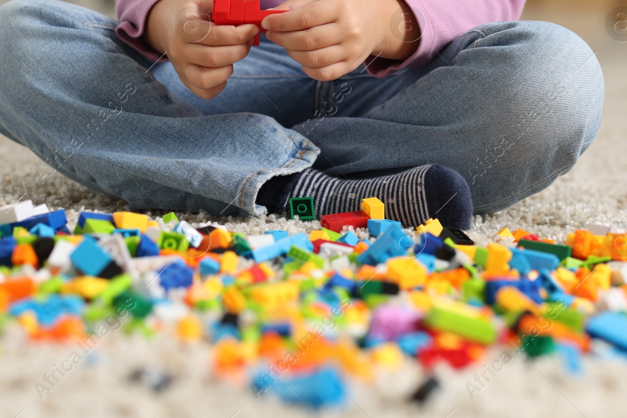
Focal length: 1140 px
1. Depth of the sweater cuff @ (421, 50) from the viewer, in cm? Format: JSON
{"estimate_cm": 100.9}
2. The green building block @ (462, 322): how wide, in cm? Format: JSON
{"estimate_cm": 1.9}
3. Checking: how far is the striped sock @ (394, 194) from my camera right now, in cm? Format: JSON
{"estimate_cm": 95.7}
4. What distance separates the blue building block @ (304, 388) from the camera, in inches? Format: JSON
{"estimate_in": 26.1}
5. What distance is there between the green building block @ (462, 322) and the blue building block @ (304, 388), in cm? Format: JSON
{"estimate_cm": 11.6}
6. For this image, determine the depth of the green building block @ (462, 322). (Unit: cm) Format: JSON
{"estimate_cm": 71.5}
